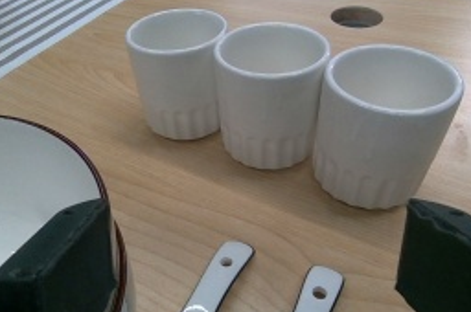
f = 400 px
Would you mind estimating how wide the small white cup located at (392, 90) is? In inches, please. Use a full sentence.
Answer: The estimated width of the small white cup located at (392, 90) is 2.4 in.
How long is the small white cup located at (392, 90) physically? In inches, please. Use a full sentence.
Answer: At full length, the small white cup located at (392, 90) measures close to 3.4 in.
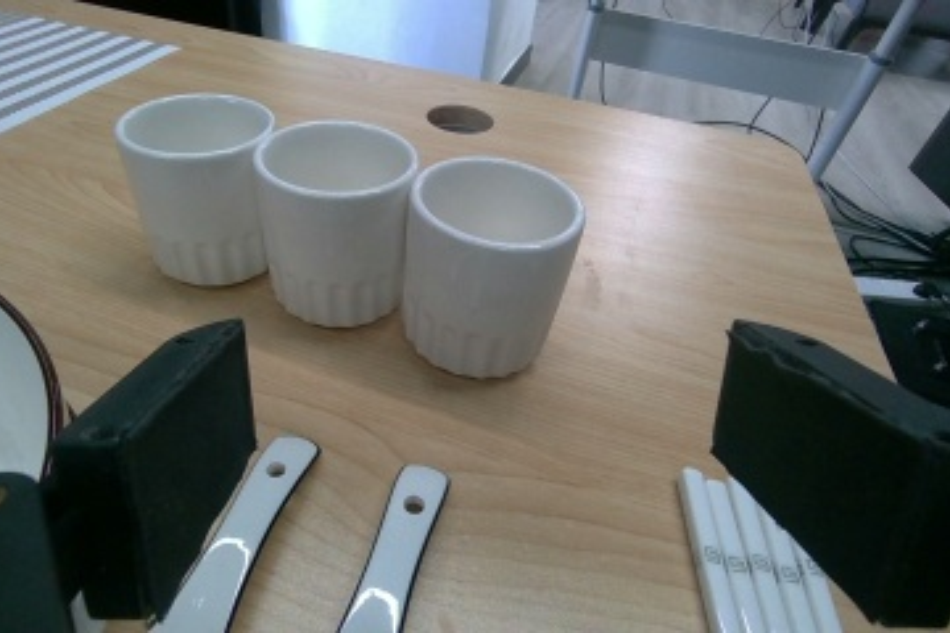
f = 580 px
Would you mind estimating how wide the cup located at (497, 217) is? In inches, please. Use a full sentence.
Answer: The estimated width of the cup located at (497, 217) is 2.3 in.
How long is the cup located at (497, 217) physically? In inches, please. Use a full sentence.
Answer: At full length, the cup located at (497, 217) measures close to 3.3 in.
